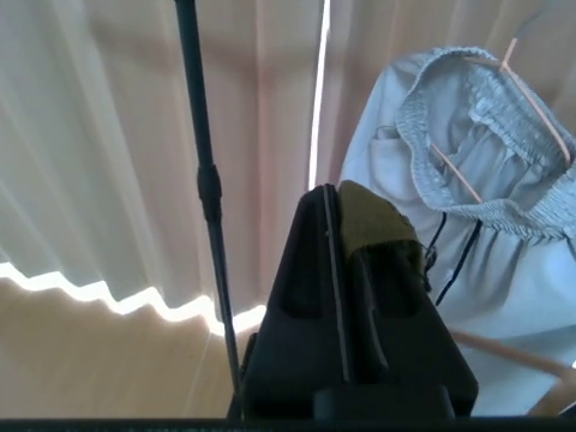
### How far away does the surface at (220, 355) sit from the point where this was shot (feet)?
3.8

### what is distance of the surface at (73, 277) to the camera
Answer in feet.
4.1

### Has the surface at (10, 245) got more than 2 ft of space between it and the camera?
Yes.

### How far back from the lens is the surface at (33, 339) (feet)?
4.0

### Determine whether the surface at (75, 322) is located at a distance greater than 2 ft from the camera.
Yes.

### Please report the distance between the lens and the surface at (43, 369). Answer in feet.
3.8

